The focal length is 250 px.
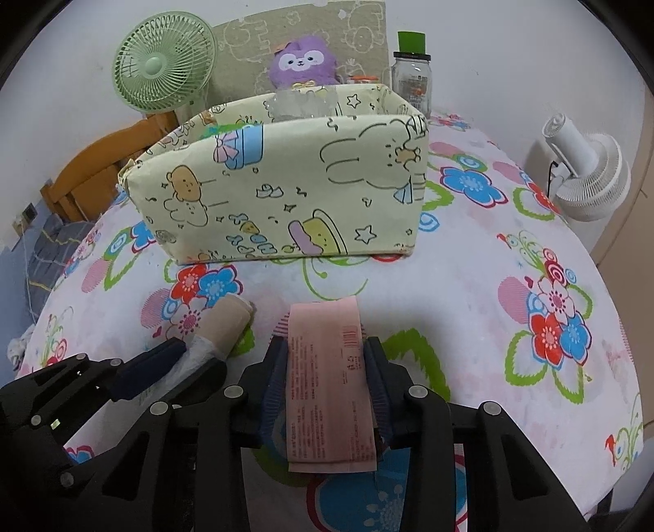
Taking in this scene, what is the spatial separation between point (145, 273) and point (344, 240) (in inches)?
7.44

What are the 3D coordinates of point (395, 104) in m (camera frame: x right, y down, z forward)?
(0.048, -0.120, 0.137)

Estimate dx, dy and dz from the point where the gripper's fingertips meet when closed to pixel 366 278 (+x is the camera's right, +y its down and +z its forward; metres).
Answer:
(0.026, -0.037, 0.036)

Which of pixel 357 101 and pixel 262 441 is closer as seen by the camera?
pixel 262 441

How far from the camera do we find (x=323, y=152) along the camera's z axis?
112 millimetres

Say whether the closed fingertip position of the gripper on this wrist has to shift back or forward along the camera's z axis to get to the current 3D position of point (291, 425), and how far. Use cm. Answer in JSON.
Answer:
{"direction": "back", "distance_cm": 3.0}

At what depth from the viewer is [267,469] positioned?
0.320 feet

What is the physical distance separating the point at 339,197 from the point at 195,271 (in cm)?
13.5

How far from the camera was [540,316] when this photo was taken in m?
0.128

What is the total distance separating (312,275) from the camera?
0.173 meters

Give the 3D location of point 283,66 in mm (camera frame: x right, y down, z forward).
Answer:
(-81, -422, 361)

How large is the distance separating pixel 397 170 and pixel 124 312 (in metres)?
0.240

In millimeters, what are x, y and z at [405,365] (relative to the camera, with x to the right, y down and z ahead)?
(43, 46, 126)

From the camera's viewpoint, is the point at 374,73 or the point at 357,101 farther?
the point at 374,73

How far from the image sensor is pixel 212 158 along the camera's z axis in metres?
0.112

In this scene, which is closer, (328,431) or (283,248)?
(328,431)

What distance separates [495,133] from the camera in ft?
1.584

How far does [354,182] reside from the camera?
5.02 inches

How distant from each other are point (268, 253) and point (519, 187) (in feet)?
0.992

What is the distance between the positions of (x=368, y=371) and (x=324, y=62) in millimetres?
531

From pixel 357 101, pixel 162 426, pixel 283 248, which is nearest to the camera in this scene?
pixel 162 426

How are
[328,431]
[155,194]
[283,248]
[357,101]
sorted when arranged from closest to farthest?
1. [328,431]
2. [155,194]
3. [283,248]
4. [357,101]

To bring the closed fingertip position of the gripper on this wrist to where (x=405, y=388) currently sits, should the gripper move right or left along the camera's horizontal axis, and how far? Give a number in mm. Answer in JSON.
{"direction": "right", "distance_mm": 27}

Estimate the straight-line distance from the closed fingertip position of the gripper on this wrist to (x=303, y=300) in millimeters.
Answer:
42

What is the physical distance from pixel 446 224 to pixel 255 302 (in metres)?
0.163

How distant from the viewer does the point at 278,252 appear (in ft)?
0.567

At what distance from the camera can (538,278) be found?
0.480 ft
